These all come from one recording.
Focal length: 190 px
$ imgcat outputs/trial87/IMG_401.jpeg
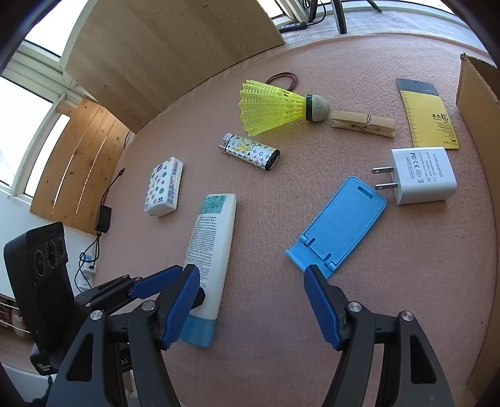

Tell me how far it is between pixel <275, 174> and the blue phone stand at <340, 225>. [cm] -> 7.8
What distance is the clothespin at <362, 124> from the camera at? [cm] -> 12.7
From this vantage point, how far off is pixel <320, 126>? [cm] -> 16.0
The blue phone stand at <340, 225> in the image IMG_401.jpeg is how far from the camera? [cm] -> 12.5
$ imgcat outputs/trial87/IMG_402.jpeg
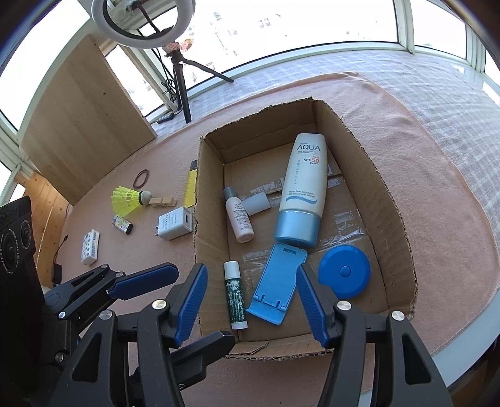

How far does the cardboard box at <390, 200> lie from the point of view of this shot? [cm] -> 12.5
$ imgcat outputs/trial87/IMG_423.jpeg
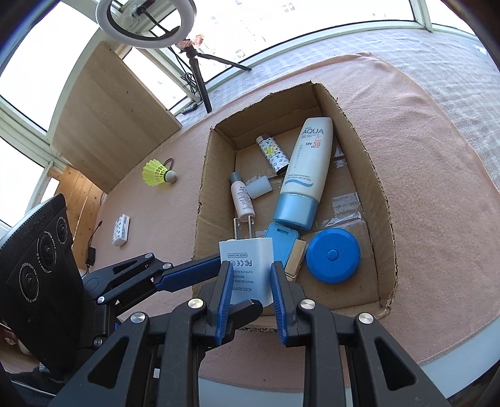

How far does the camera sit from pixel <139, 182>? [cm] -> 51.6
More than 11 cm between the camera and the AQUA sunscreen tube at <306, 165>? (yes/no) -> yes
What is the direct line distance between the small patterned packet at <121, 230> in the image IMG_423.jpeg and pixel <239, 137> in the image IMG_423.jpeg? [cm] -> 37.3
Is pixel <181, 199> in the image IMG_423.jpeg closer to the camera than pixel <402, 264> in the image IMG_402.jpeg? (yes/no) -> no
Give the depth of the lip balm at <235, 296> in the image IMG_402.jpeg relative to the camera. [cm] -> 17.8
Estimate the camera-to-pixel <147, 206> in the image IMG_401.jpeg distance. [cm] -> 23.7
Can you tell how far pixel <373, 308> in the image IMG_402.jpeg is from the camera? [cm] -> 14.0
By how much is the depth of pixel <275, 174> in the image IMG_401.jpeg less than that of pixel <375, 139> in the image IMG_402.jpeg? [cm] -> 4.8
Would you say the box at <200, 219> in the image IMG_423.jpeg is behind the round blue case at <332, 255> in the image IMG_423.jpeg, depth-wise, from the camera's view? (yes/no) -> yes
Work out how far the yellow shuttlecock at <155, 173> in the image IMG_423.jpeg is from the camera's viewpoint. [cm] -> 37.6
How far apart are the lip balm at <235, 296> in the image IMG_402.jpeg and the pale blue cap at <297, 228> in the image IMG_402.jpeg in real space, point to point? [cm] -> 8.9
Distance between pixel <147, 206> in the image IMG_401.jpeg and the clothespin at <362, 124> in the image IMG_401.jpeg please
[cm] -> 26.6
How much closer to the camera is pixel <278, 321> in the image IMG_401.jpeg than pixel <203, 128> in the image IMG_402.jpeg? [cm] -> 24.4
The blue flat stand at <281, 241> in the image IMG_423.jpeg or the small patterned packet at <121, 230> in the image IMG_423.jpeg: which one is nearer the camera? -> blue flat stand
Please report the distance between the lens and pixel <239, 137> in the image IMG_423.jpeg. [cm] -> 28.3
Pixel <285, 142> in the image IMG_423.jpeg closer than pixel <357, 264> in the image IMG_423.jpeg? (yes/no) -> no
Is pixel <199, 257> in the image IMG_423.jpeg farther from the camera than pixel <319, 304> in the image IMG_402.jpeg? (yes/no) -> yes
